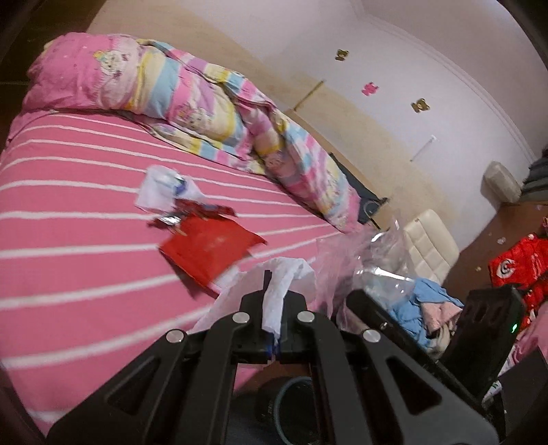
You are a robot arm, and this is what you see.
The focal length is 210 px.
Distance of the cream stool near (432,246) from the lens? approx. 1.067 metres
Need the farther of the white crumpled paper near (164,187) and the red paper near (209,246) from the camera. the white crumpled paper
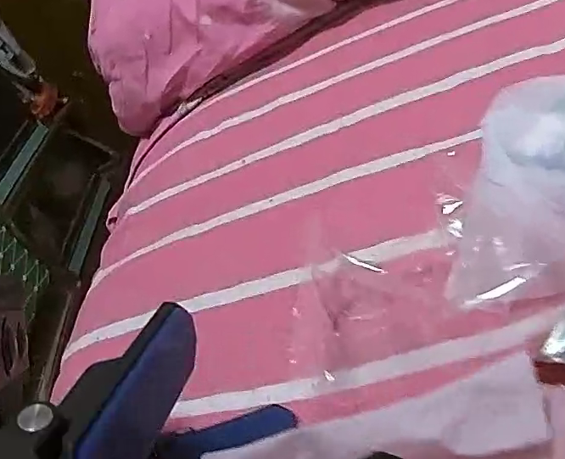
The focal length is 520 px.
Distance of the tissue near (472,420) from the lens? approx. 0.146 metres
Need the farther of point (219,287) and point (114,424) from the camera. point (219,287)
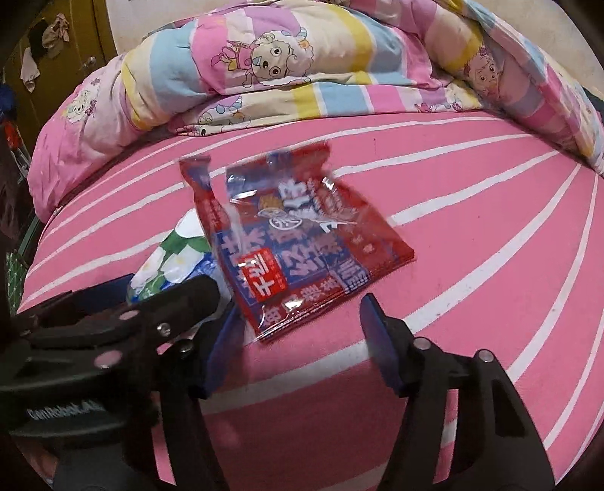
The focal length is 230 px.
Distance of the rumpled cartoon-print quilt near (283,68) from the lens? approx. 0.253 metres
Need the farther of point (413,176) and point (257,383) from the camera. point (413,176)
